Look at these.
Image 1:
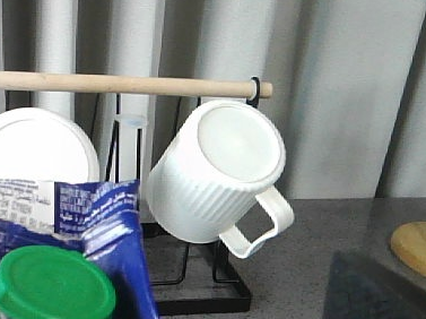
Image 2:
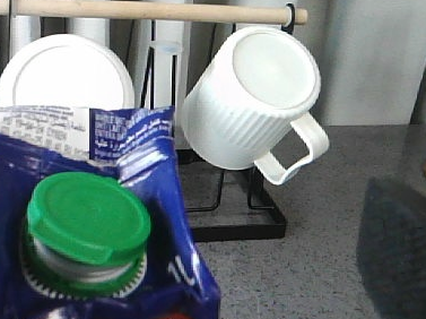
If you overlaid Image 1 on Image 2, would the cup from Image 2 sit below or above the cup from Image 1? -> Above.
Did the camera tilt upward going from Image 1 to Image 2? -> No.
